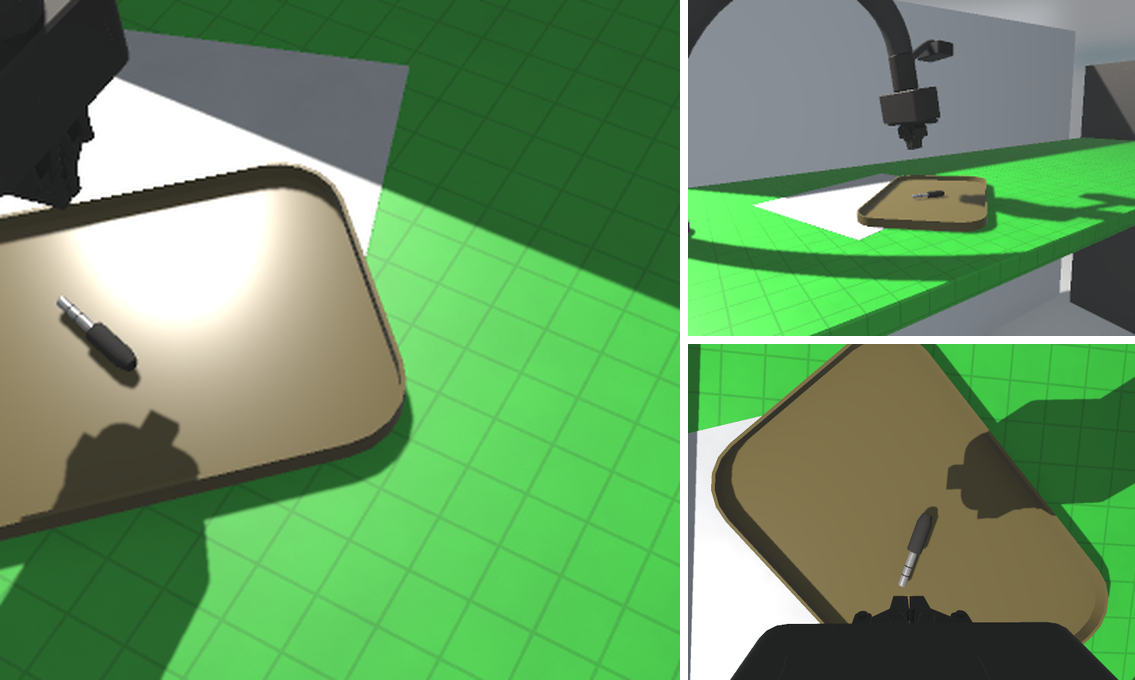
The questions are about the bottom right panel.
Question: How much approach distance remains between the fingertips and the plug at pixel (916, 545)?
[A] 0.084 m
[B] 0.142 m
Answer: A

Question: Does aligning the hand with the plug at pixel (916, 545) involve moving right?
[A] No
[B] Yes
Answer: B

